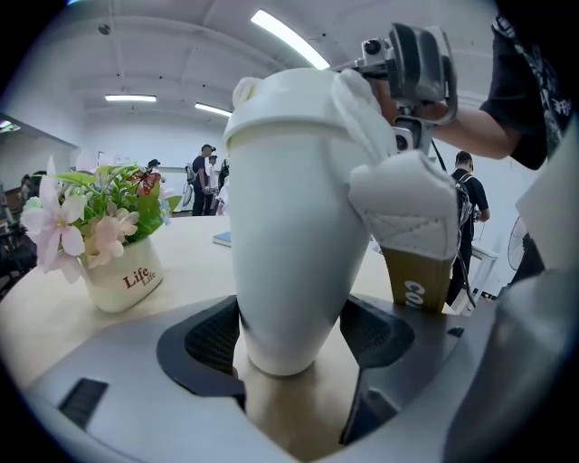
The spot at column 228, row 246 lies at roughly 34.5 cm from the camera.
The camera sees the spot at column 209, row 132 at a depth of 360.2 cm.
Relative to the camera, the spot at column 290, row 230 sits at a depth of 4.1 cm.
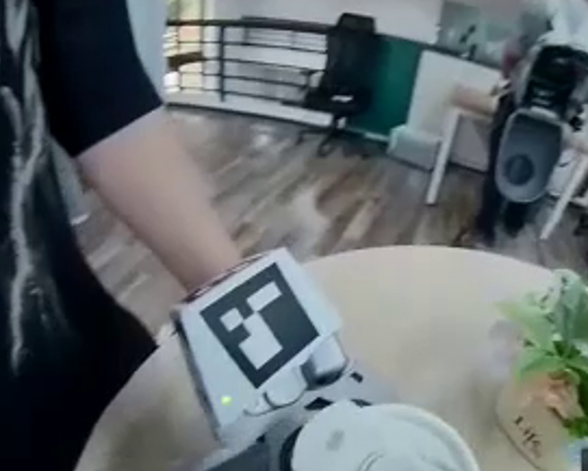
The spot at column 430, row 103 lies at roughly 281.7 cm from the camera.
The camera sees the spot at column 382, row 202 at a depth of 229.3 cm.
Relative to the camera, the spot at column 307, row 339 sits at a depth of 18.4 cm.
